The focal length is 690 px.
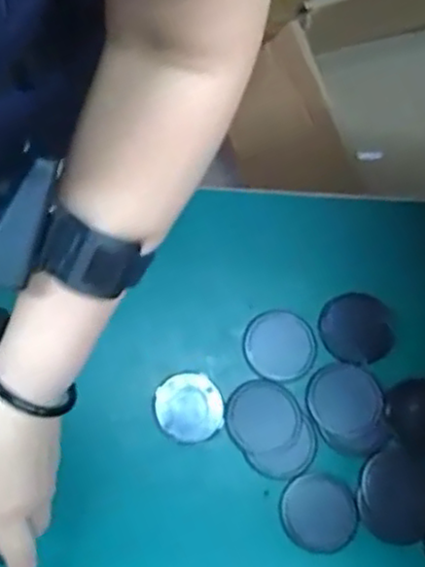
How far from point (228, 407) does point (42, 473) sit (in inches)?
5.97

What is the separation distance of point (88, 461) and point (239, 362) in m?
0.13

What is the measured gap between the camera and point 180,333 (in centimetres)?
51.6

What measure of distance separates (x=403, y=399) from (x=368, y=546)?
0.337 feet

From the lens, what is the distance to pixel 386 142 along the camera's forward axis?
3.857 ft

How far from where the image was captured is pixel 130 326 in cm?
51.3

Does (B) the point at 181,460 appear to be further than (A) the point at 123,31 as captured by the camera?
Yes

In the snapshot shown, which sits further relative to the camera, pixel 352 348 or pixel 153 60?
pixel 352 348

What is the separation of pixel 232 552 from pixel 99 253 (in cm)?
26.4

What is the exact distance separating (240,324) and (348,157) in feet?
1.58

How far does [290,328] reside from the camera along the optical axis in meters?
0.53

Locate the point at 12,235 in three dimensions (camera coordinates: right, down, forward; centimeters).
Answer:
(-10.0, -2.4, 33.4)

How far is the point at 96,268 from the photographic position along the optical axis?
35.0 cm

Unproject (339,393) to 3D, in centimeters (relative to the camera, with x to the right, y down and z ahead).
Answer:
(8.8, 7.7, 52.7)

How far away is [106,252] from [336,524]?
0.924 ft

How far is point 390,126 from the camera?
117.6 cm

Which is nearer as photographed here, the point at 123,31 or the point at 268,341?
the point at 123,31

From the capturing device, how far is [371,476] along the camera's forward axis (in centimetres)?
52.2

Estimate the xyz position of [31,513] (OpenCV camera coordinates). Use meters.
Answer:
(-0.111, 0.138, 0.422)

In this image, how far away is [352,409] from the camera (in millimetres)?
526

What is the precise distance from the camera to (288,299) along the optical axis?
0.53 metres
